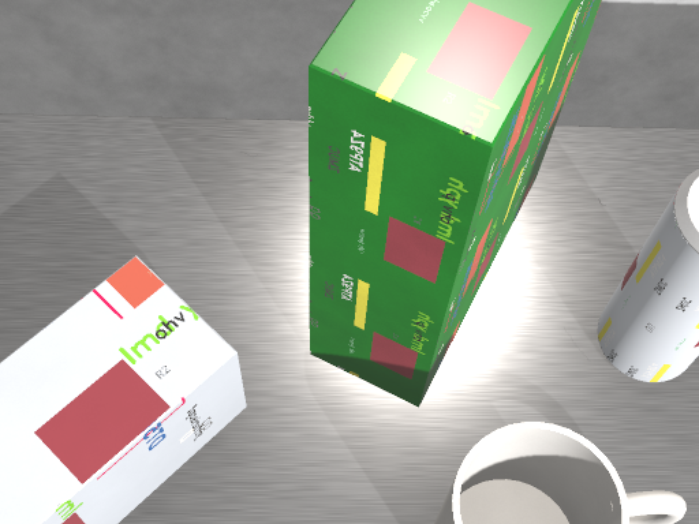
Operator: Length of the straight line joining the mug near (537, 523) and point (538, 201)?
Robot: About 18.8 cm.
Operator: Order the box near (433, 141) and the can near (696, 270) by distance to the camera: which is closest?
Robot: The box.
Operator: is point (124, 178) behind the mug near (537, 523) depth-wise
(yes/no)
Robot: Yes.
